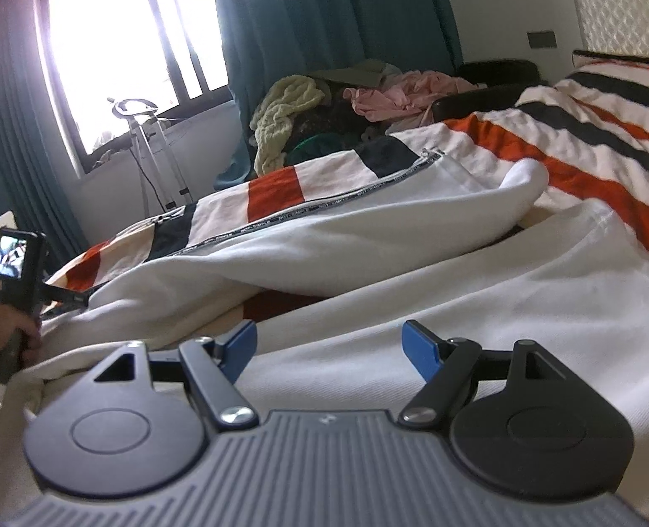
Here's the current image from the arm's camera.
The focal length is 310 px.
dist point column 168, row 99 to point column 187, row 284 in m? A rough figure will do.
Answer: Approximately 1.7 metres
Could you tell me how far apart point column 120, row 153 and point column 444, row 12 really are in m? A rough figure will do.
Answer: Approximately 2.1 metres
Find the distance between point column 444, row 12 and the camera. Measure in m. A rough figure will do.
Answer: Approximately 1.3 metres
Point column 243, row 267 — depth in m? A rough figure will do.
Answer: Approximately 0.3 metres
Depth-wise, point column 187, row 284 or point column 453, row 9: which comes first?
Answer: Point column 187, row 284
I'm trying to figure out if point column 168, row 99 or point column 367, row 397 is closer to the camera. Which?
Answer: Point column 367, row 397
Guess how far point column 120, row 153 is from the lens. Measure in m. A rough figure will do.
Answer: Approximately 1.4 metres
